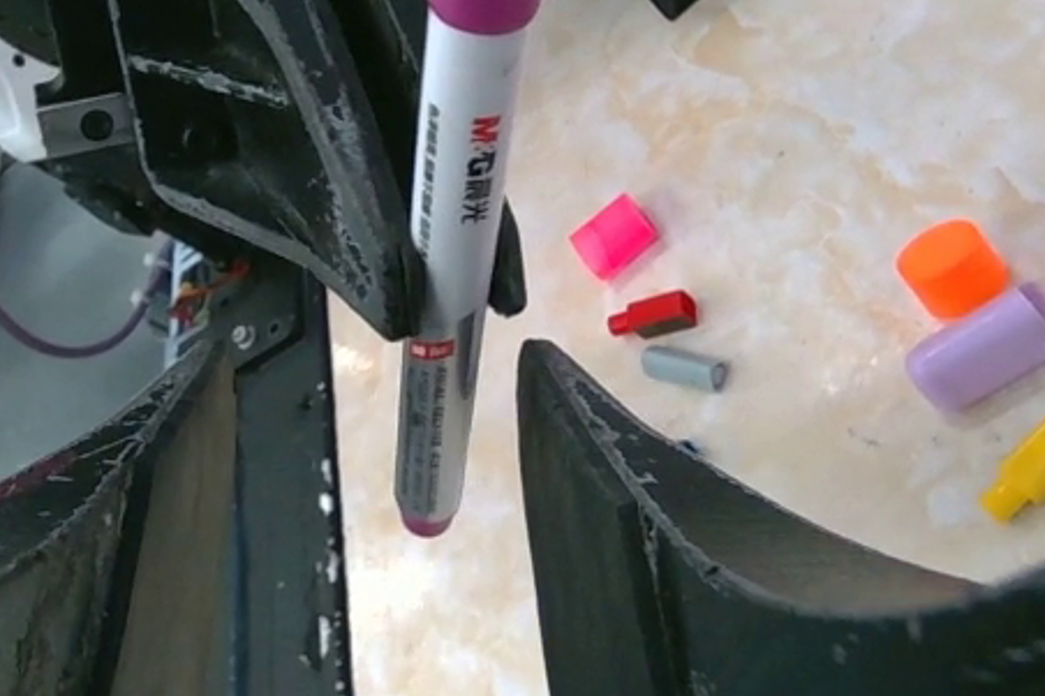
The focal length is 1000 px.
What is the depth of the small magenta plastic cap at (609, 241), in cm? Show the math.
Real size ≈ 3.2 cm
Edge pixels: (583, 263), (644, 213)
Apparent size = √((644 - 583)² + (263 - 213)²) = 79 px
Depth = focal length · real size / apparent size = 1000 · 3.2 / 79 = 40.5 cm
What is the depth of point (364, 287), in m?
0.122
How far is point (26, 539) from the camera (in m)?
0.076
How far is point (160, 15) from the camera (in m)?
0.166
